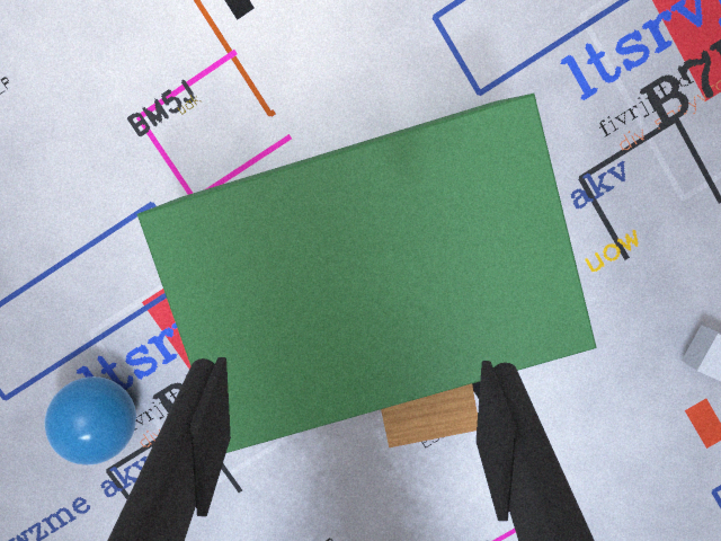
Measure the straight-line distance from the point at <667, 145> to the box at <375, 271>.
1) 275mm 2) 159mm
2
Along the camera's depth axis, how much farther is the block at <432, 417> than the box at <375, 271>?
1) 43mm 2) 29mm 3) 64mm 4) 20mm
3
If I'm looking through this camera, how far away is the ball at <90, 420>?
1) 313mm 2) 511mm
1
